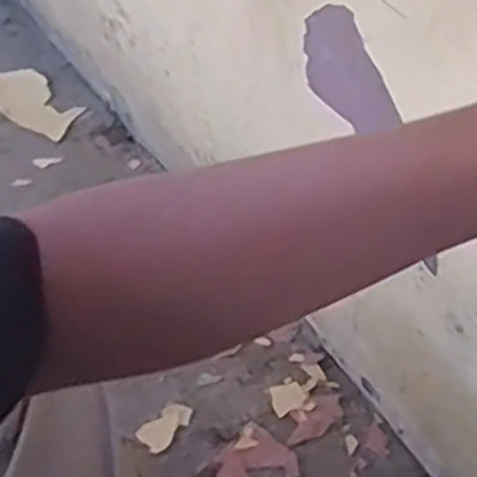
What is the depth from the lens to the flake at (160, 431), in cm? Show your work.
Opposite edges: (148, 450), (191, 407)
Physical size across the line of sight ≈ 5.7 cm
Size in pixels = √((191 − 148)² + (450 − 407)²) = 61 px
Focal length ≈ 840 px
Depth = focal length × physical size / size in pixels = 840 × 5.7 / 61 = 78.5 cm
